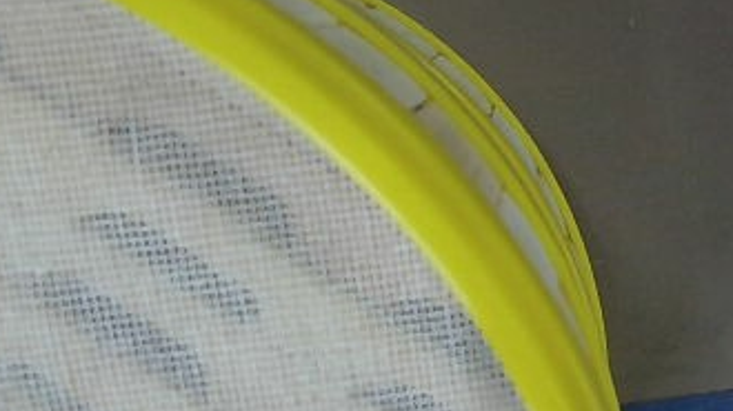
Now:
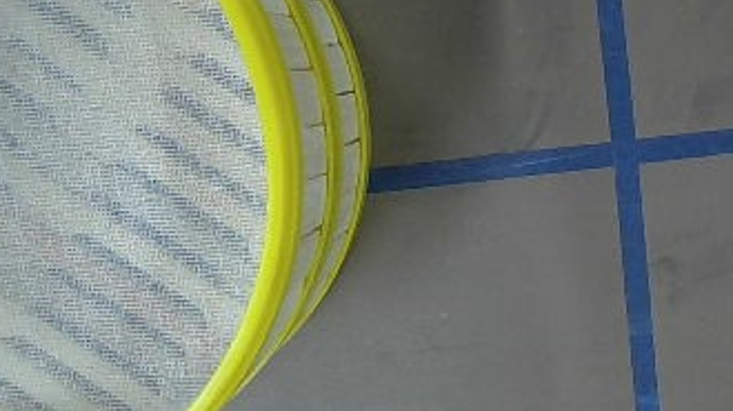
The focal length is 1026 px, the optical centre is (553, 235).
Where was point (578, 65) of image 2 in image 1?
out of view
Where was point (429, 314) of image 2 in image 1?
out of view
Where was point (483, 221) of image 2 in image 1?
out of view
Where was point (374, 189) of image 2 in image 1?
out of view
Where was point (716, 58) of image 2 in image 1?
out of view
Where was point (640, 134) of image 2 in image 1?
out of view
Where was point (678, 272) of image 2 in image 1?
out of view
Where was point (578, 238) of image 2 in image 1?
out of view
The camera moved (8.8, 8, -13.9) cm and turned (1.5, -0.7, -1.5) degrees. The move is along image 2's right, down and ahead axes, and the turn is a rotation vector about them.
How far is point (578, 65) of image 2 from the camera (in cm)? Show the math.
Same point in image 1: out of view, so can't triangulate
Depth by eye ≈ 40.4 cm
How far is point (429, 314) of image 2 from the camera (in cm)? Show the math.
Same point in image 1: out of view, so can't triangulate
Depth by eye ≈ 41.9 cm
